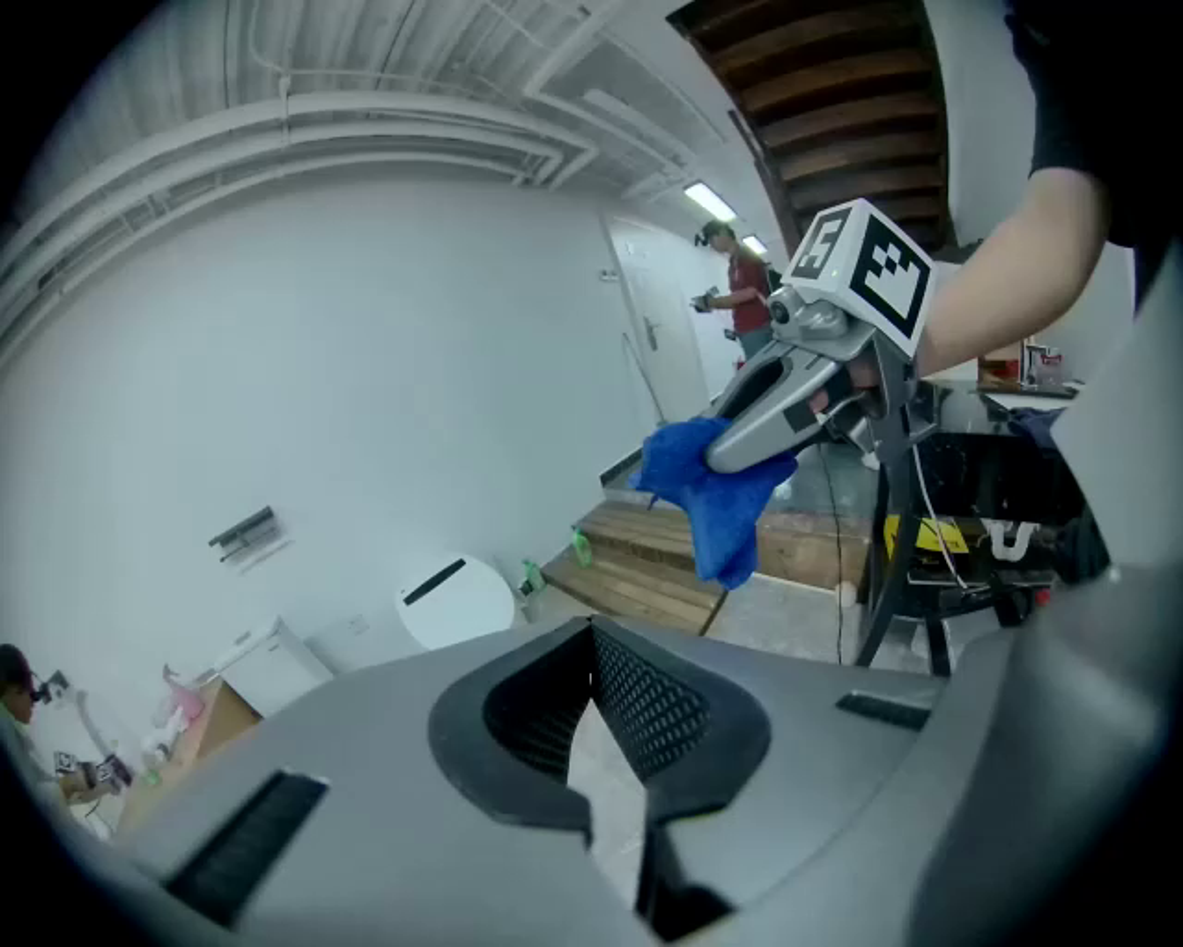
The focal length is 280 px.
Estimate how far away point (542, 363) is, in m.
1.649
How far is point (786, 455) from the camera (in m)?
0.183
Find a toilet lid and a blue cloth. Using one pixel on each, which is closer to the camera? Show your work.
Toilet lid: at (457, 602), depth ≈ 94.9 cm
Blue cloth: at (712, 491), depth ≈ 19.3 cm
Compare the depths: 19.3 < 94.9
Answer: blue cloth
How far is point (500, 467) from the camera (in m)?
1.492
